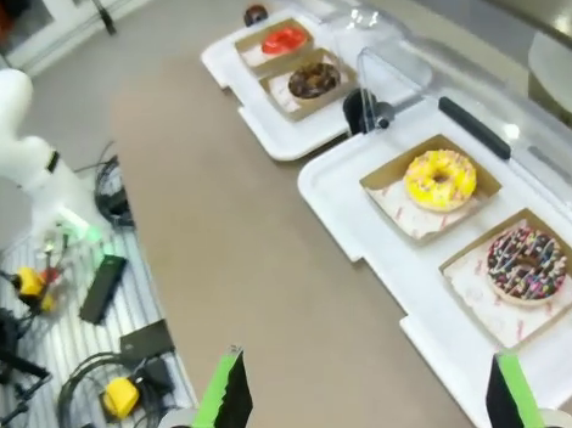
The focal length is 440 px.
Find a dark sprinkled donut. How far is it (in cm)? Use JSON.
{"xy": [314, 79], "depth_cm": 72.6}
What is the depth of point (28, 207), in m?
2.17
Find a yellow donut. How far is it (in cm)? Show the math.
Position in the image: (438, 179)
Edges: (404, 181), (475, 181)
Apparent size = 475 - 404 = 71 px
Actual size ~ 9.2 cm
Distance from the camera = focal length * actual size / apparent size = 440 * 9.2 / 71 = 57.0 cm
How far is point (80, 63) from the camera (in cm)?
310.1
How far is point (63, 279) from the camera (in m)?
0.84
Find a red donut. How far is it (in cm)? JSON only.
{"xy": [287, 39], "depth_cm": 81.8}
